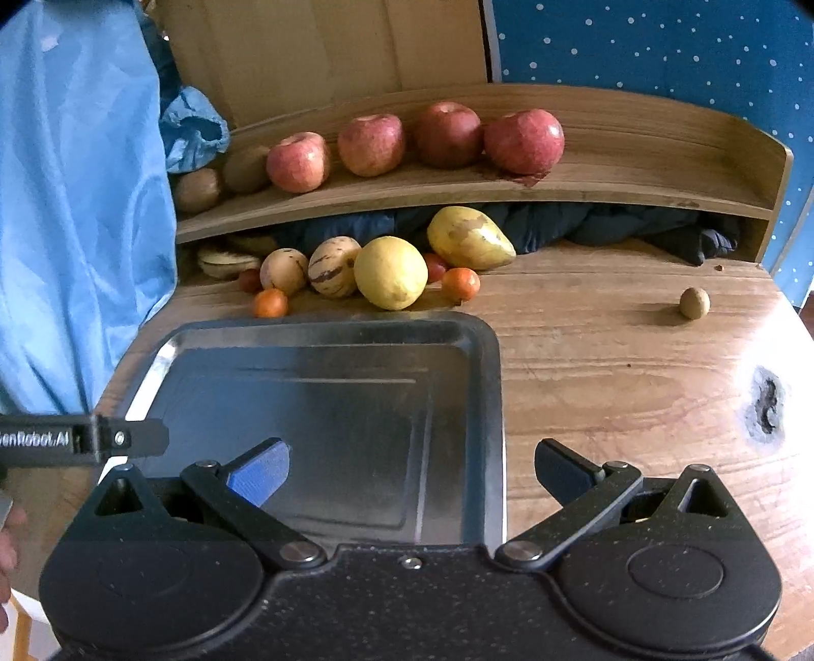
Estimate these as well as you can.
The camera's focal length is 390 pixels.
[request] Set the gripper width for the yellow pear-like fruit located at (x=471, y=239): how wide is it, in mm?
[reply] 65 mm
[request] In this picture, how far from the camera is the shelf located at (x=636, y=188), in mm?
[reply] 260 mm
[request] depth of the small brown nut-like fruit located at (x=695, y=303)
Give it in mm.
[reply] 233 mm
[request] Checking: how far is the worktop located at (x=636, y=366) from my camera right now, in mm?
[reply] 230 mm
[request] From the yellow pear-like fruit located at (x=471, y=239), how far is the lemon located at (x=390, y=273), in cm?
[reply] 6.9 cm
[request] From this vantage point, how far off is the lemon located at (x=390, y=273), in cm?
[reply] 26.9 cm
